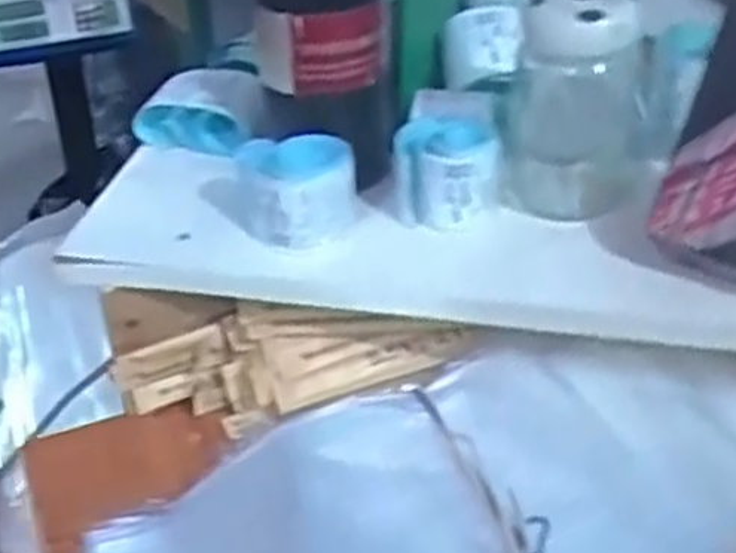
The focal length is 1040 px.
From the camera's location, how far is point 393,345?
66.6 cm

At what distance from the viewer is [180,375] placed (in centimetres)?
68.5

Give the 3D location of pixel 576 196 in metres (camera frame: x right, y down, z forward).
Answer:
(0.125, -0.048, 0.655)

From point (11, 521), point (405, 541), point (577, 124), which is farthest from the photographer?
point (11, 521)

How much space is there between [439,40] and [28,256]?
0.64 meters

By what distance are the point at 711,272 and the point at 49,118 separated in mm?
1754

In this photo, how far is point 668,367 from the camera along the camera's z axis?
0.62 meters

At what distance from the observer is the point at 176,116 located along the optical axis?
28.63 inches

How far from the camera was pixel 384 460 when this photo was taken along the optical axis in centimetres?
59.1

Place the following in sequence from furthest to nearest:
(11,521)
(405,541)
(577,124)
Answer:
(11,521) → (577,124) → (405,541)

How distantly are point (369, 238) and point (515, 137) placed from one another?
0.11 m

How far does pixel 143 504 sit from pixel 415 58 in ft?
1.14

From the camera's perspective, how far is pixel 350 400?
2.018ft

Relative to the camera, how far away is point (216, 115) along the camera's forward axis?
2.371ft

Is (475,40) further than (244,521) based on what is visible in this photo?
Yes

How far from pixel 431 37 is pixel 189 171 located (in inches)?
7.62

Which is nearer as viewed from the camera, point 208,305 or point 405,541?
point 405,541

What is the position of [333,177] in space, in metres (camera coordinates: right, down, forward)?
(-0.021, -0.058, 0.616)

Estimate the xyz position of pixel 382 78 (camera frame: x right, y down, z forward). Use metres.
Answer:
(0.008, -0.126, 0.669)

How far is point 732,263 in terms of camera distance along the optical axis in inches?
23.28

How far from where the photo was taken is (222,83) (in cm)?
73.1

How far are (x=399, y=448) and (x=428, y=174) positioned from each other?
162 millimetres

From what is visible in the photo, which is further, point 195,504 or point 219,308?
point 219,308
